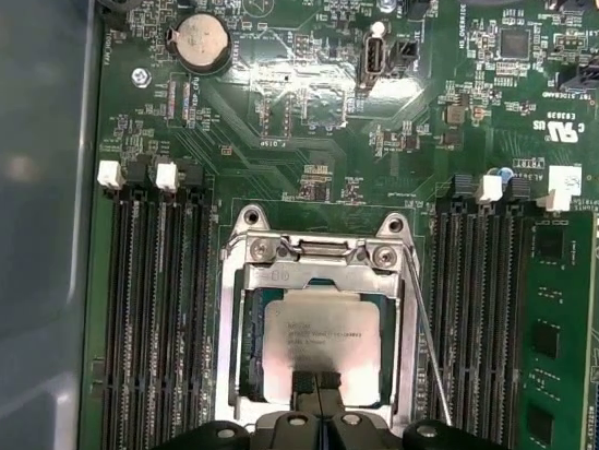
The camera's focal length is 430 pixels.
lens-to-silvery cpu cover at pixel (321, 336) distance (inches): 6.3
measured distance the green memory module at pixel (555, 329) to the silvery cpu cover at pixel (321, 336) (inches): 3.2
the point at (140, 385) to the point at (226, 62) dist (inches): 5.1
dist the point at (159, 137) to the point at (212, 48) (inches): 1.5
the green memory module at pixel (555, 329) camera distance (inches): 5.8
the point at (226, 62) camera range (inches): 6.6
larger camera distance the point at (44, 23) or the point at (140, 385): point at (140, 385)
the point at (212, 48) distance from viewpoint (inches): 6.4
